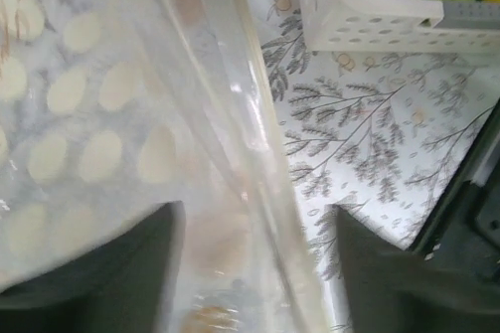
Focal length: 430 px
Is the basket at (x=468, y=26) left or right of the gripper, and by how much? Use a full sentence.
Centering the tool tip on the basket at (x=468, y=26) calls for a sideways translation of 128 millimetres to the right.

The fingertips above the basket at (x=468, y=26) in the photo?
No.

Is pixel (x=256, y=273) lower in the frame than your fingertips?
Yes.

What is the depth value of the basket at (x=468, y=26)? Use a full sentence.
The distance from the camera to the basket at (x=468, y=26) is 254 millimetres.

